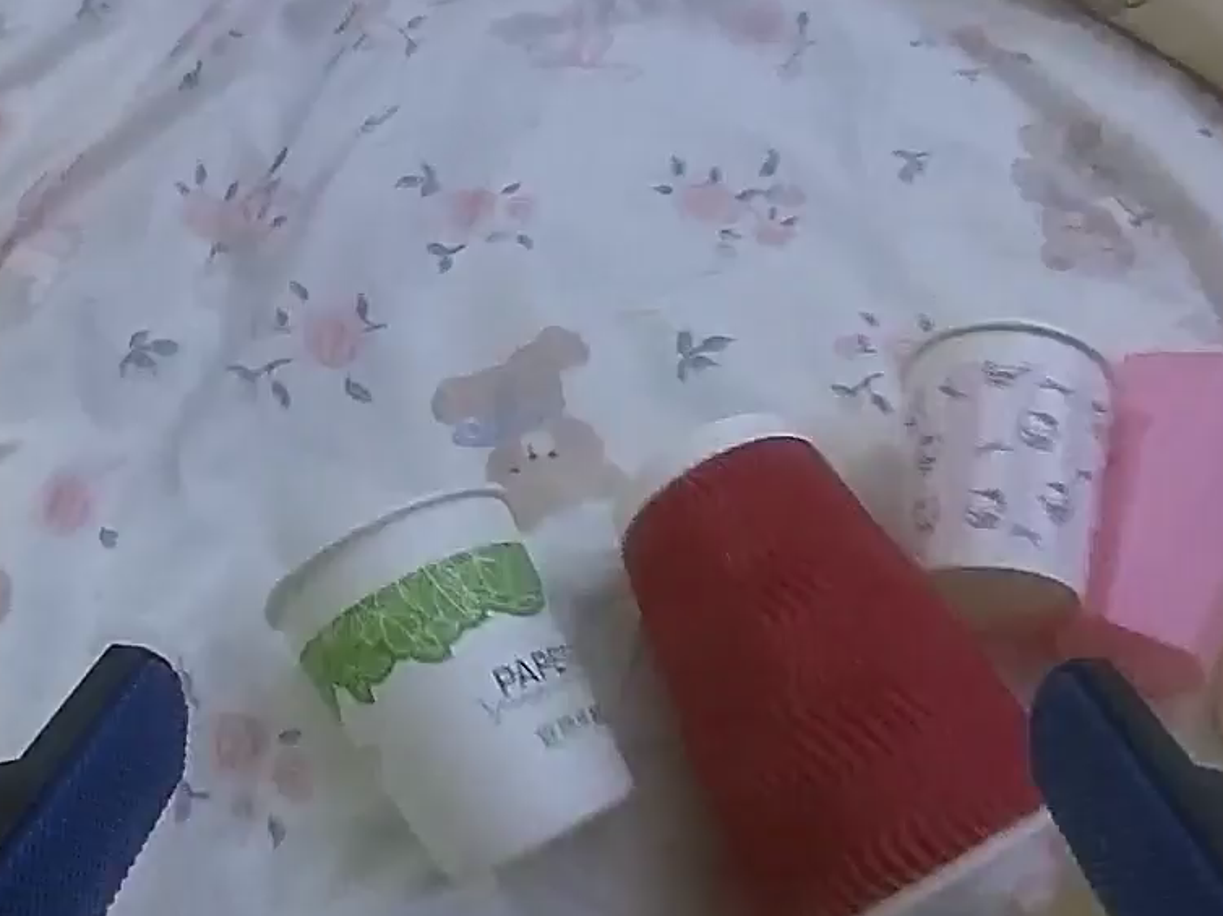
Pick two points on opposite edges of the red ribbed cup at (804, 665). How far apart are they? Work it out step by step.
Real size ≈ 6.8 cm
Edge pixels: (680, 727), (937, 599)
Size in pixels = √((937 − 680)² + (727 − 599)²) = 287 px
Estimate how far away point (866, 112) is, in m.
0.395
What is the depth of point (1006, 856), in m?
0.245
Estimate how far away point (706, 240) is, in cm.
35.4
